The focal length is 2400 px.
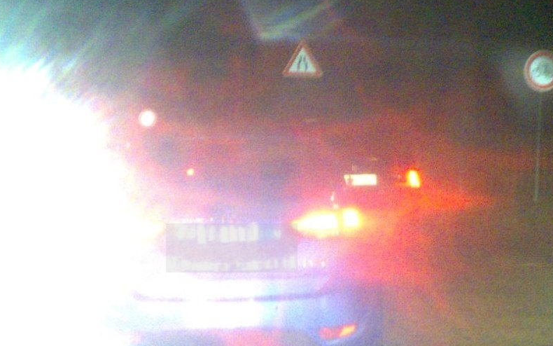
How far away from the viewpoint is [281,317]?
12510 mm

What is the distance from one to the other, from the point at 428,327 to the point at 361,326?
349 mm

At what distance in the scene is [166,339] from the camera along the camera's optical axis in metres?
12.5

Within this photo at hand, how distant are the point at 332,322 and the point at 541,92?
78.0ft

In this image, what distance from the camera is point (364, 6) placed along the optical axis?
163 feet

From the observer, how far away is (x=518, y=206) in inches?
1479

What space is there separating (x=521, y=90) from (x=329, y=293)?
23.8m

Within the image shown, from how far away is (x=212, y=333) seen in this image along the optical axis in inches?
492

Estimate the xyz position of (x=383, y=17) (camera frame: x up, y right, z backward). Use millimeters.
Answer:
(3191, 2215, -49714)

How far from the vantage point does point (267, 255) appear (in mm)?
12531

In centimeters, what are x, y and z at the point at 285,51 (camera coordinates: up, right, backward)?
(251, 19, -4976)

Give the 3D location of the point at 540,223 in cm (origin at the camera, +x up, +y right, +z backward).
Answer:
(-76, 398, -3621)

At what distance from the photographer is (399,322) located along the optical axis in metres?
12.6

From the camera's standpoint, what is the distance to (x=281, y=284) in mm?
12503

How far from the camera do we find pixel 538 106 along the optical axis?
36.0 metres
